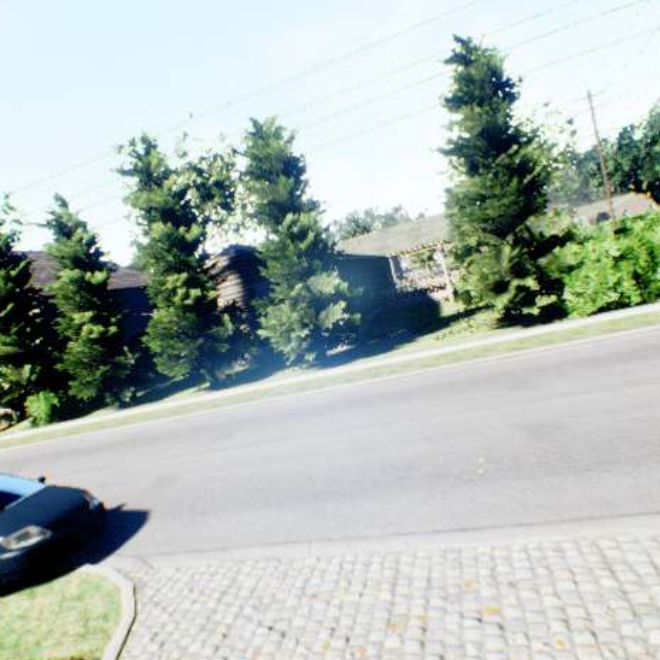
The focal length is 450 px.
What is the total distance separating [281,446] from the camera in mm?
10635

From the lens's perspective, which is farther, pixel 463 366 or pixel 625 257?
pixel 625 257

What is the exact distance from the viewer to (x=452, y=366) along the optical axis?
1401cm

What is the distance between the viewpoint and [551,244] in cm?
1716

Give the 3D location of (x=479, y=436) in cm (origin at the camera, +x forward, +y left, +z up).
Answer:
(833, -274, -195)

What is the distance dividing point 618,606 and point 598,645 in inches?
18.4

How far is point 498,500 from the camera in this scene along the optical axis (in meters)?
6.08

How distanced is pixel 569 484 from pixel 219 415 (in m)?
12.1

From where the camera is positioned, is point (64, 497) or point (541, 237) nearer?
point (64, 497)

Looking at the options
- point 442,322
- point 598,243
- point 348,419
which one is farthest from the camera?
point 442,322

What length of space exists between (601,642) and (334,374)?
45.4 ft

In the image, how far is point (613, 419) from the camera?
7.62 m

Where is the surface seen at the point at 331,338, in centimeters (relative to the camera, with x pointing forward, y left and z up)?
(1973, -7, -38)

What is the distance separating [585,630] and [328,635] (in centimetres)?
228

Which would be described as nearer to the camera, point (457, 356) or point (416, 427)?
point (416, 427)

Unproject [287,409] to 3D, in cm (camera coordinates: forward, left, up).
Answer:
(1412, 132, -248)

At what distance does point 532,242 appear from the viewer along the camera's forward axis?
16192 mm

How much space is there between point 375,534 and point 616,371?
713 cm

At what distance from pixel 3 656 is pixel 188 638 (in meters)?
2.39

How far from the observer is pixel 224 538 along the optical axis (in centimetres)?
695

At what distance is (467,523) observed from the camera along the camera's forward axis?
5.75 m

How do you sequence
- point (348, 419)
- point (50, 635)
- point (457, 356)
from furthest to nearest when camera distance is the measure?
point (457, 356), point (348, 419), point (50, 635)

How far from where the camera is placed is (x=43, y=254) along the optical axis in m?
36.6
